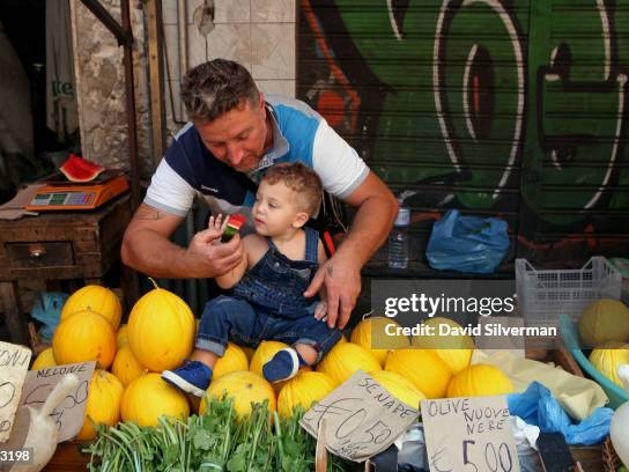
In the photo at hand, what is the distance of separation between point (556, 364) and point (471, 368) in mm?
552

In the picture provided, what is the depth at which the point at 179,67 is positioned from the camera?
15.3 ft

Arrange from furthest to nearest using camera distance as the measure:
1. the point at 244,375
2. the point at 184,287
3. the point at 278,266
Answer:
1. the point at 184,287
2. the point at 278,266
3. the point at 244,375

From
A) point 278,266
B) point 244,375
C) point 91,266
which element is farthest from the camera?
point 91,266

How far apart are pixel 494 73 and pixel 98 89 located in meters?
2.86

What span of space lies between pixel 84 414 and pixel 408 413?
0.92m

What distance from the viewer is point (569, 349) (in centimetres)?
246

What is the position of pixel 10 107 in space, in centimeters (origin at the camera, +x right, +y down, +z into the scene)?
(-347, -147, 749)

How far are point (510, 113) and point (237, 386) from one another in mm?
3712

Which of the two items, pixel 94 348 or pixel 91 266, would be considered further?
pixel 91 266

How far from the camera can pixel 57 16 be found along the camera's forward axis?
6781 millimetres

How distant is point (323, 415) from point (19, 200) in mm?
2806

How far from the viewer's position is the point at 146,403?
6.34ft

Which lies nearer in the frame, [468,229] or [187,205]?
[187,205]

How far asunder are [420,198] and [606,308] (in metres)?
2.53

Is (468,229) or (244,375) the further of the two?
(468,229)

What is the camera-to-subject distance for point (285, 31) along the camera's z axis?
467 cm

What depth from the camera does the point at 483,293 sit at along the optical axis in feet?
16.3

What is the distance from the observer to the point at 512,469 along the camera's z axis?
163 cm

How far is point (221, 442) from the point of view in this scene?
1.73m

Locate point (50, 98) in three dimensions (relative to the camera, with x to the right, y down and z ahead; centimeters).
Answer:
(-291, -151, 723)

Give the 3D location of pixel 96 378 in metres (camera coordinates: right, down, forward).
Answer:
(-0.68, 0.45, 2.05)

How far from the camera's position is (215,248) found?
7.20 feet
